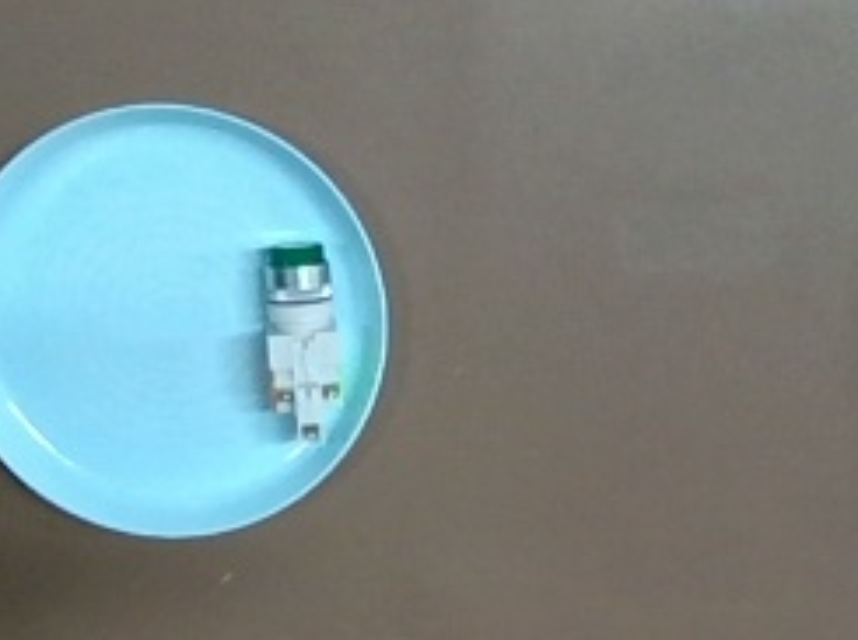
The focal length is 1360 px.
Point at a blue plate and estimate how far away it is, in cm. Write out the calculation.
Position in the image: (106, 361)
Opposite edges: (166, 106), (166, 536)
Size in the image = 536 − 106 = 430 px
Actual size ≈ 18.4 cm
Depth = focal length × actual size / size in the image = 1360 × 18.4 / 430 = 58.2 cm
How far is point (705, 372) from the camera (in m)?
0.598
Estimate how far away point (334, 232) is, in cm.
57.0
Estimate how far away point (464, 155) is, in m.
0.571
